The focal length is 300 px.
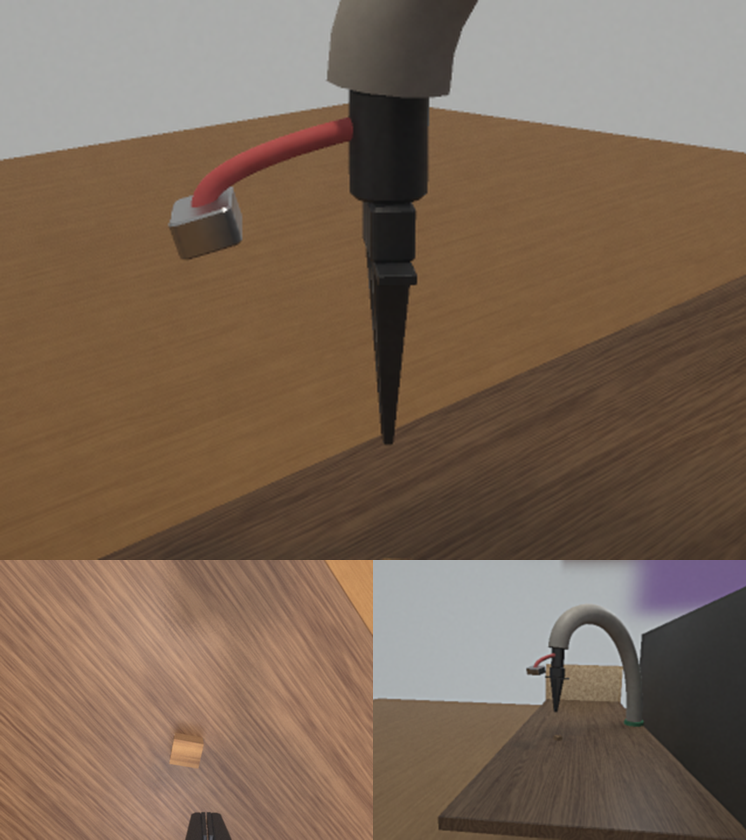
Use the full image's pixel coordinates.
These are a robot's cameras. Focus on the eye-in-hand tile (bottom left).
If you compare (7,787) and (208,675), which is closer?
(208,675)

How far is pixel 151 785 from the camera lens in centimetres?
27.4

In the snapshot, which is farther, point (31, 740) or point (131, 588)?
point (31, 740)

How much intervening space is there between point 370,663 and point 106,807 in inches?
10.35

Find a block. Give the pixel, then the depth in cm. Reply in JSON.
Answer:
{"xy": [186, 750], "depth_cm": 24.9}

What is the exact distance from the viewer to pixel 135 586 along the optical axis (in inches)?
8.98

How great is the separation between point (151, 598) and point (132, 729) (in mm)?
109

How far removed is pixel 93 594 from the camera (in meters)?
0.229

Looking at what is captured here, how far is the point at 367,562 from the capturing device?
82.9 centimetres

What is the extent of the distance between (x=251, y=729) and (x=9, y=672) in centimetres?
20.9

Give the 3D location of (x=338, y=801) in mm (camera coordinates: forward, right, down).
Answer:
(280, 143, 95)

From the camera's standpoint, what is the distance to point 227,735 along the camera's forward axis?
26.1 centimetres

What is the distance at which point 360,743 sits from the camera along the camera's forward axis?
10.40 inches

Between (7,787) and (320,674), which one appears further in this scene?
(7,787)

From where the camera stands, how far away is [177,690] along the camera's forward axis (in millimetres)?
250

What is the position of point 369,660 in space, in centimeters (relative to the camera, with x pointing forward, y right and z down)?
(24.5, 15.0, -3.2)

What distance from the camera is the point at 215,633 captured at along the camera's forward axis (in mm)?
238

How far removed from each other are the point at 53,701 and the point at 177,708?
105mm
